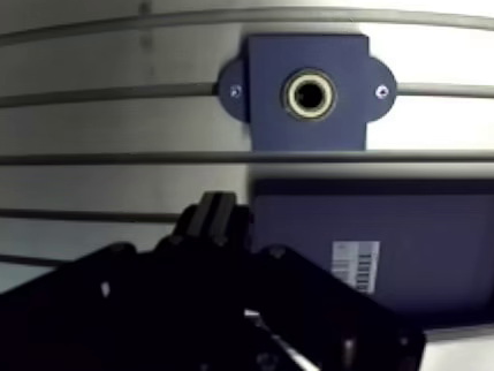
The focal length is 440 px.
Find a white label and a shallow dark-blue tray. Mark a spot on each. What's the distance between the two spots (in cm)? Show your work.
White label: at (358, 263), depth ~ 34.1 cm
Shallow dark-blue tray: at (437, 226), depth ~ 33.1 cm
Offset across the image ~ 6.7 cm
Depth offset = 34.1 - 33.1 = 1.0 cm
Total distance = sqrt(offset across the image**2 + depth offset**2) = sqrt(6.7**2 + 1.0**2) = 6.8 cm
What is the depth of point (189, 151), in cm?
31.1
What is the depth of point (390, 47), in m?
0.288
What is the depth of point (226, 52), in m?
0.288
